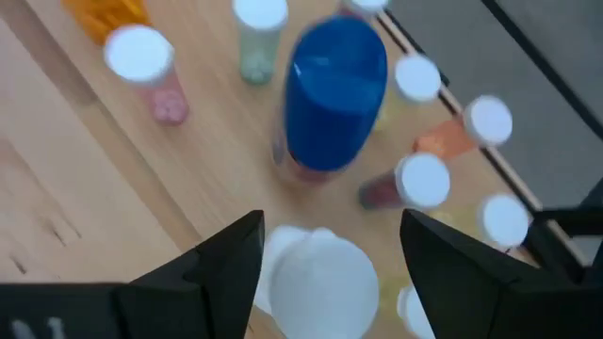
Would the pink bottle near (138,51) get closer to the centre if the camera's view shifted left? Yes
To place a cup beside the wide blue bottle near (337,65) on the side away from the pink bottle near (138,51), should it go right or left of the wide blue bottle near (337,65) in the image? Right
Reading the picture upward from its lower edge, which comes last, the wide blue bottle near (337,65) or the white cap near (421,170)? The wide blue bottle
